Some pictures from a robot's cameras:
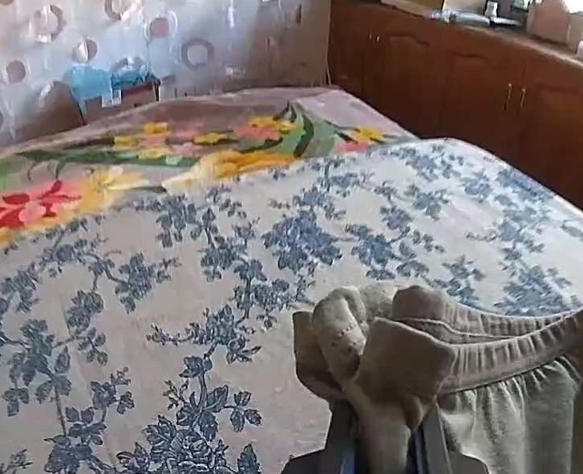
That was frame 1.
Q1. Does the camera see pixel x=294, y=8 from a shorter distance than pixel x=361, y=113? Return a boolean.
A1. False

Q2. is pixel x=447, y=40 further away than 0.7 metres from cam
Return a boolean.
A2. True

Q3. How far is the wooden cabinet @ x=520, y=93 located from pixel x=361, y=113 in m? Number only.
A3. 0.52

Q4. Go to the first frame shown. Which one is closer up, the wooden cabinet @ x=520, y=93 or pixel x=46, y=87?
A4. wooden cabinet @ x=520, y=93

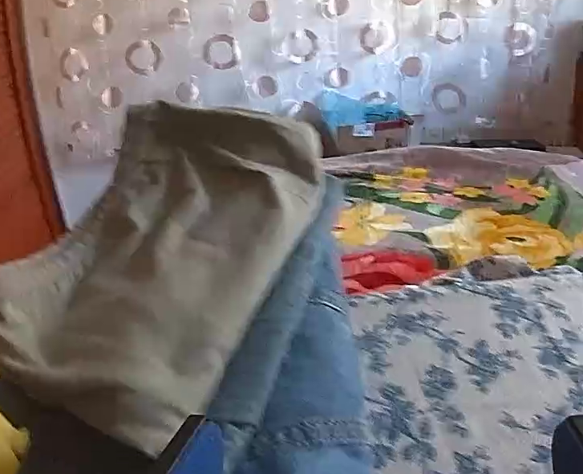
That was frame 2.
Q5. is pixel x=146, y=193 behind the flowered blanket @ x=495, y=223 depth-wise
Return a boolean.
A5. False

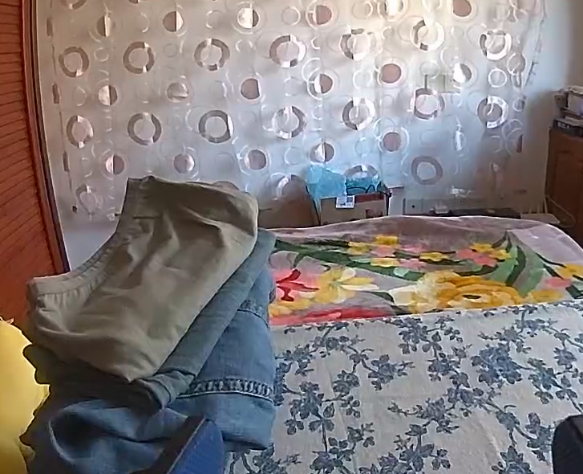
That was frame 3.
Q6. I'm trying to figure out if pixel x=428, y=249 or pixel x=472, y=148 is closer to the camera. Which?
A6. pixel x=428, y=249

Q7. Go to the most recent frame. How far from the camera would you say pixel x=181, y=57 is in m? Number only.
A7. 1.95

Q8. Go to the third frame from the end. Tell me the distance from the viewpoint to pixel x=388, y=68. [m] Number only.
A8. 1.88

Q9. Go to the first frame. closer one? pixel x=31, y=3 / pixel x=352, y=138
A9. pixel x=352, y=138

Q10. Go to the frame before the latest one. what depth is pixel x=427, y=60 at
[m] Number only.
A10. 1.88

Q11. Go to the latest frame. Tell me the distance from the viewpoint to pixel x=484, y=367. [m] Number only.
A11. 0.41

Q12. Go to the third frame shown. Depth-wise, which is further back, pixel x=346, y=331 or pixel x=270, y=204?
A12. pixel x=270, y=204

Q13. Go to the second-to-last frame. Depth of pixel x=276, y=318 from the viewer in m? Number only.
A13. 0.22

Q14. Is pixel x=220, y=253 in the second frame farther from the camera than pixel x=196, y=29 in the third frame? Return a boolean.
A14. False

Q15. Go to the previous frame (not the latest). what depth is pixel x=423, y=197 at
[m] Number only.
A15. 1.12

